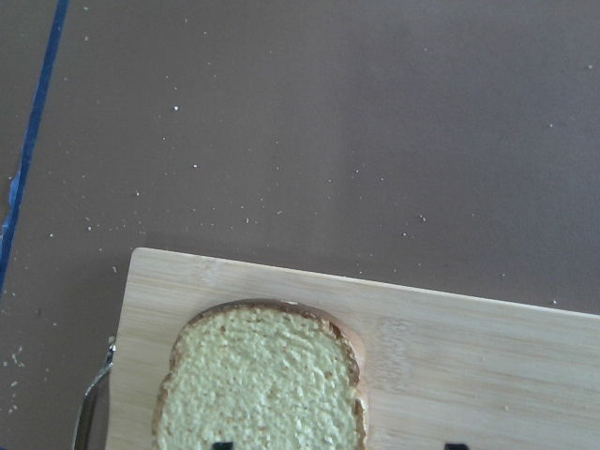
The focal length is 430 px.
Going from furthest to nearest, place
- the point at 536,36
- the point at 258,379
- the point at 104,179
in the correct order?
the point at 104,179 → the point at 536,36 → the point at 258,379

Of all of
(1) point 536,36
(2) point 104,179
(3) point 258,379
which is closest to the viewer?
(3) point 258,379

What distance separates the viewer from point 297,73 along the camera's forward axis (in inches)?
10.96

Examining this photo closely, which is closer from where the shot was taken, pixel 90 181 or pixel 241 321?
pixel 241 321

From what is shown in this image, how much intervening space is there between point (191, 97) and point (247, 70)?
42 millimetres

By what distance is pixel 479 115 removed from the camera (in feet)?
0.831

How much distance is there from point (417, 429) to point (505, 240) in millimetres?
114

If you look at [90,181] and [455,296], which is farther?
[90,181]

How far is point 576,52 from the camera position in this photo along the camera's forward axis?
0.807 ft

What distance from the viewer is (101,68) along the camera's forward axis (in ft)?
1.013

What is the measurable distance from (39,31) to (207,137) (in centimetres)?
16.4

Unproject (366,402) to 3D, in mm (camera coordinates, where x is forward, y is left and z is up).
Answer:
(225, -34, -93)

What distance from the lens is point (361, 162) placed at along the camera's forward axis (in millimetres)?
264

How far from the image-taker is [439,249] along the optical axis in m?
0.250

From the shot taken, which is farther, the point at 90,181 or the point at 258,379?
the point at 90,181

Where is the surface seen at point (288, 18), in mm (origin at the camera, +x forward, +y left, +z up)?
(283, 8, 134)

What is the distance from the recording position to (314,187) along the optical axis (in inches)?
10.57

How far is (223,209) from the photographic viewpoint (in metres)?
0.279

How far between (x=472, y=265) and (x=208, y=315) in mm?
150

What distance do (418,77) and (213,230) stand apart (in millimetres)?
159

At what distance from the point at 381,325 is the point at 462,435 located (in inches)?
2.67

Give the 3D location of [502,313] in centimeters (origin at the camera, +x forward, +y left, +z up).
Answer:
(22.6, -10.5, -4.7)

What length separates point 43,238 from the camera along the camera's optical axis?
0.303 m
